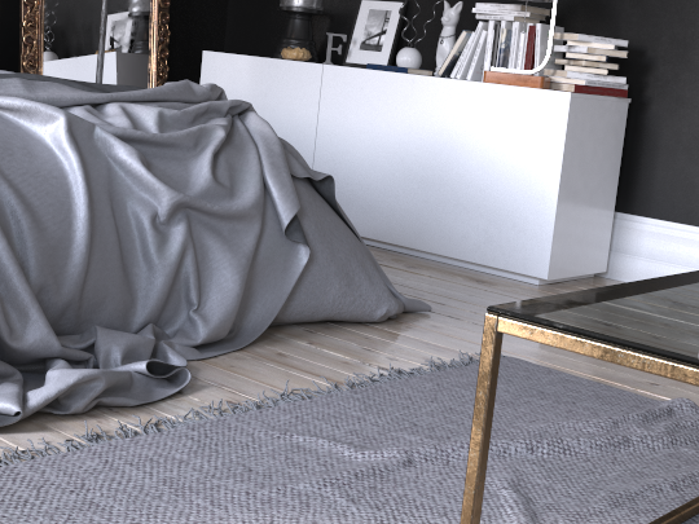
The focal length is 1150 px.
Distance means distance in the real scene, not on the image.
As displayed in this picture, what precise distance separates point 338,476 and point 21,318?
0.97 metres

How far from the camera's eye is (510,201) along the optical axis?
5.20m

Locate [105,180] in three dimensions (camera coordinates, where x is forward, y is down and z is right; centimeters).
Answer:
(341, -24, -72)

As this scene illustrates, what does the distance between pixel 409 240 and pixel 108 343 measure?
2650 millimetres

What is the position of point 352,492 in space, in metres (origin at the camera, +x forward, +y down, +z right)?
(2.48, 0.49, 0.01)

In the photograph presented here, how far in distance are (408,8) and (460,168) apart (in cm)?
138

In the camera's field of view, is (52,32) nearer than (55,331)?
No

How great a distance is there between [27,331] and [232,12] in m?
4.63

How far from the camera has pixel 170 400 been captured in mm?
3006

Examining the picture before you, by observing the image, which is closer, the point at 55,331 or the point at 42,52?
the point at 55,331

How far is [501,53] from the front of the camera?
18.0ft

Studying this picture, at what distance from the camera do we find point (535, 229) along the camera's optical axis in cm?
513

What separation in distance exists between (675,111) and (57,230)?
10.6 feet

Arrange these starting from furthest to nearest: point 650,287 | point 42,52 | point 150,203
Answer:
point 42,52, point 150,203, point 650,287

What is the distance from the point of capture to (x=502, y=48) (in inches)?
216

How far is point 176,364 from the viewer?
326cm

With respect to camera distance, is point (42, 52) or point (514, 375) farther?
point (42, 52)

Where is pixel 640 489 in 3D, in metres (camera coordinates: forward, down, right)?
(2.65, 0.52, 0.67)

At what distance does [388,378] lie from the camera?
341 cm

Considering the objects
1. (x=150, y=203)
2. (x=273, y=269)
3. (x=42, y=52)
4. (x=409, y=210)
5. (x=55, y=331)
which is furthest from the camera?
(x=42, y=52)

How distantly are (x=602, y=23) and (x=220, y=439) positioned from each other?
359 cm

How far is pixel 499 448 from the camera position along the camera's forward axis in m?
2.81

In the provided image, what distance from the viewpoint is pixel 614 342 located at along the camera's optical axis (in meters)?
1.63
